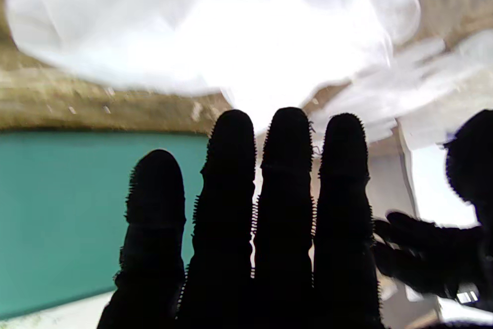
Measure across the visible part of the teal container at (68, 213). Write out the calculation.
Real size ≈ 14.2 cm
Edge pixels: (88, 132), (88, 296)
Size in pixels = 296 - 132 = 164 px
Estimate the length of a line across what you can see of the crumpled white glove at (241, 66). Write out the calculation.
Real size ≈ 21.2 cm
Edge pixels: (54, 66), (369, 66)
Size in pixels = 369 - 54 = 315 px
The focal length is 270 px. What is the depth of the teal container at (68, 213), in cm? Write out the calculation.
Distance from the camera = focal length · real size / size in pixels = 270 · 14.2 / 164 = 23.4 cm
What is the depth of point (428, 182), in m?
1.15
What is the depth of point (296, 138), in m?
0.10
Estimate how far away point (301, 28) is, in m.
0.16
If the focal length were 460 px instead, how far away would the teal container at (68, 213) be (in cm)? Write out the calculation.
Distance from the camera = focal length · real size / size in pixels = 460 · 14.2 / 164 = 39.8 cm
